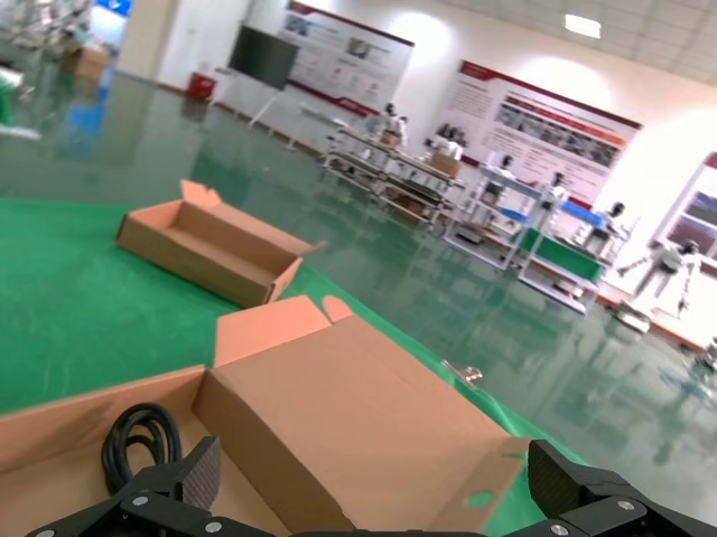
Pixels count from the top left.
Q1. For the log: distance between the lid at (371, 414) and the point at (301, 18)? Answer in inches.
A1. 297.1 in

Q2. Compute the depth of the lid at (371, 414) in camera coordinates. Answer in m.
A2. 0.433 m

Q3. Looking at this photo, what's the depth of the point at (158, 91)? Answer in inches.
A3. 238.4 in

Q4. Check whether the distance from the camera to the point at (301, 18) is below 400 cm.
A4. Nope

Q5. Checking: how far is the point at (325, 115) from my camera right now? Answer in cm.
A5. 654.7 cm

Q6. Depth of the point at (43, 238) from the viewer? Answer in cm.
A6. 58.7 cm

